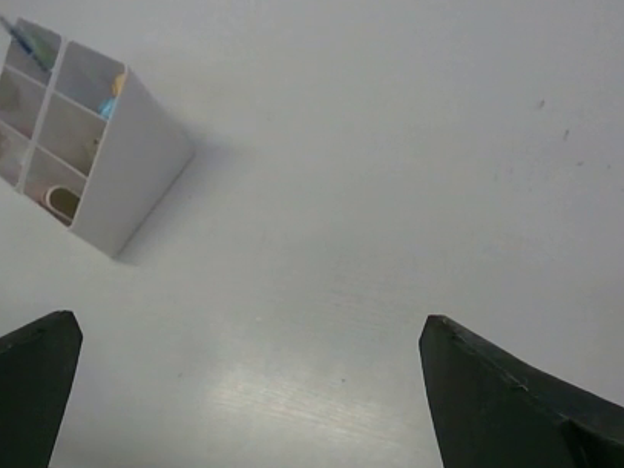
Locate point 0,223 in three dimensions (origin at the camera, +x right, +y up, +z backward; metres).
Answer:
(-0.360, 0.013, -0.670)

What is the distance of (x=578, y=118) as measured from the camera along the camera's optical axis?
507 mm

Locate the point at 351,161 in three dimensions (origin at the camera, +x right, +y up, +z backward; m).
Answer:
(0.035, 0.066, -0.557)

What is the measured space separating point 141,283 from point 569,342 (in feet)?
1.226

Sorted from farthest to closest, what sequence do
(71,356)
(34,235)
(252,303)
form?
(34,235) → (252,303) → (71,356)

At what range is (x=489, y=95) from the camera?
0.543 m

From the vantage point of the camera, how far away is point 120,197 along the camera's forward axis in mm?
560

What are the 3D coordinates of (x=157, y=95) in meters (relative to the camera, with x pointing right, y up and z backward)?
(-0.177, 0.157, -0.677)

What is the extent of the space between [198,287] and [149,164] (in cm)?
12.9

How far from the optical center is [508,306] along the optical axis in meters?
0.458

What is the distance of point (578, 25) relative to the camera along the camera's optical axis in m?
0.547

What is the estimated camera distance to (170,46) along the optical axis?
2.320 feet

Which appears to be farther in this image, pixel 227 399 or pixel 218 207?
pixel 218 207

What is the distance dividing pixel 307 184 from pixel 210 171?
4.28 inches

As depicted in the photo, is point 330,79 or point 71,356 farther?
point 330,79

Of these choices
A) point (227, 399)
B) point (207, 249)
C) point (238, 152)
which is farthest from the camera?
point (238, 152)

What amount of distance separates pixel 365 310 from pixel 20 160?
435mm

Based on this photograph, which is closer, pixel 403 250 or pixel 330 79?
pixel 403 250

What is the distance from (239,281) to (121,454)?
18.1 centimetres

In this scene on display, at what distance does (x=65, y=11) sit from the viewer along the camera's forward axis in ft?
2.659

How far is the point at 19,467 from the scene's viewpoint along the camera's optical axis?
0.111 metres

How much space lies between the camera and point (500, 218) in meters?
0.490

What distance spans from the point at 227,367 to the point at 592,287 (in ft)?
0.951
